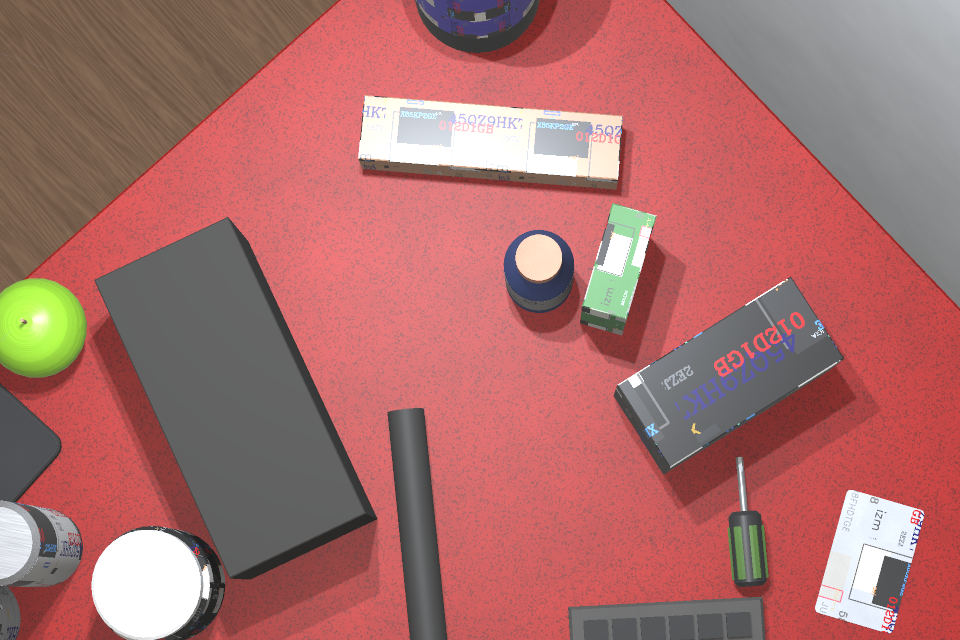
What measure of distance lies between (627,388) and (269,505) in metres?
0.24

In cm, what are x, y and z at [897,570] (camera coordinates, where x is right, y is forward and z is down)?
(28.1, 146.1, 16.9)

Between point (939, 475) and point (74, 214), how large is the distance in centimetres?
127.1

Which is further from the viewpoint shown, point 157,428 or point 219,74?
point 219,74

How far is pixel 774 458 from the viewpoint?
1.47m

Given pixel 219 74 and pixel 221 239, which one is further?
pixel 219 74

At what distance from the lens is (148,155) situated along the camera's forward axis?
8.078ft

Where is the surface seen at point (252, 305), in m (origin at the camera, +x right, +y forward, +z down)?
(-0.147, 1.398, -0.009)

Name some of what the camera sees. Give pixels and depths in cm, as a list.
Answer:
- bottle (539, 271): 139.6 cm

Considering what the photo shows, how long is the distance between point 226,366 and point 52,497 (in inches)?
7.22

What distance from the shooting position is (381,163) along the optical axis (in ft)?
4.86

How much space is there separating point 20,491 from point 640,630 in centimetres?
43.1

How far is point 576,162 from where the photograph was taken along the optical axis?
146.7 centimetres

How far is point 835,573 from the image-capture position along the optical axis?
4.798 feet

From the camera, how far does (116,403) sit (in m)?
1.49

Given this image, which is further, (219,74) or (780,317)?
(219,74)

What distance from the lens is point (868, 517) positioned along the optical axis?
4.811 ft

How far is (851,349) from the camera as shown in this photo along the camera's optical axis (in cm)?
148.2
